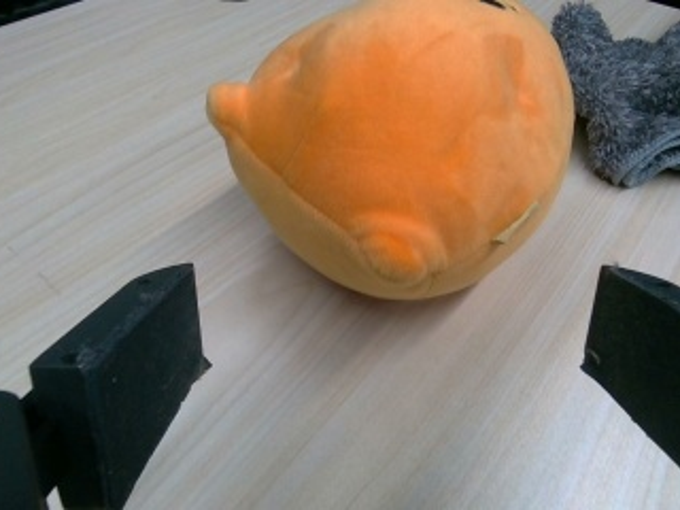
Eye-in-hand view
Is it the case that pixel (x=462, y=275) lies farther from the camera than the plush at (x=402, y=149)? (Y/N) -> Y
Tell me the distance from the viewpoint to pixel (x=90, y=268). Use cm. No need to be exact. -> About 22 cm.
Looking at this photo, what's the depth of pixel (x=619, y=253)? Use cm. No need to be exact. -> About 23 cm.
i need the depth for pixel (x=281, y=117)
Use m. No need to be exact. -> Around 0.15 m.
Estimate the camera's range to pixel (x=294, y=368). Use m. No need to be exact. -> Pixel (x=294, y=368) sits about 0.19 m away.
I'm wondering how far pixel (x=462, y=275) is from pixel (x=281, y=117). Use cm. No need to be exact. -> My estimate is 8 cm.
